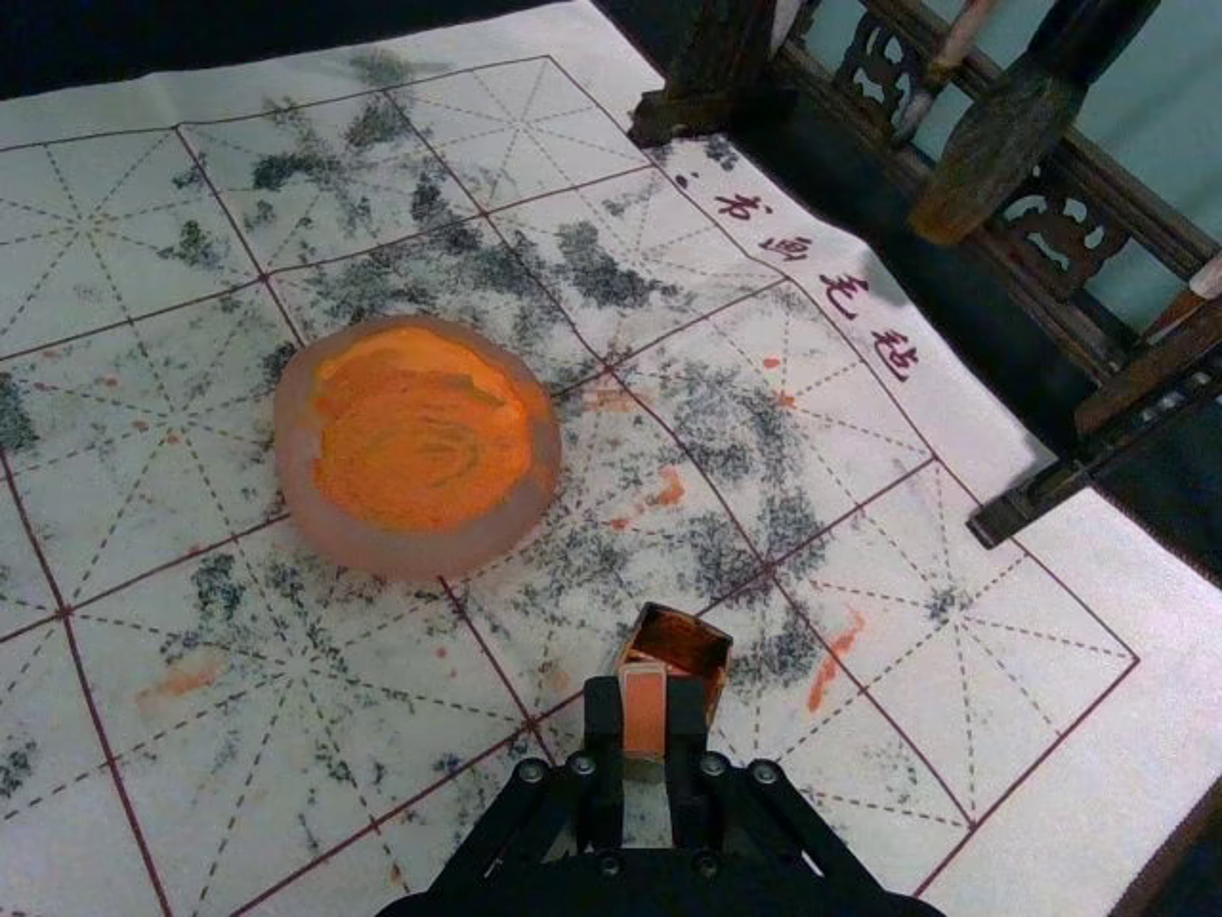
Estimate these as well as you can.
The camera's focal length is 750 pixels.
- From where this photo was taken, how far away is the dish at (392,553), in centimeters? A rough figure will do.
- 23 cm
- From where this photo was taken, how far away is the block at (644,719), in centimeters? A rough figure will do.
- 15 cm
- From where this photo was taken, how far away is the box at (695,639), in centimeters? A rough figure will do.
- 21 cm
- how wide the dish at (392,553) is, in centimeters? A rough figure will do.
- 9 cm
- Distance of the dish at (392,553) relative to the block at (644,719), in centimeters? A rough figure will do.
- 11 cm
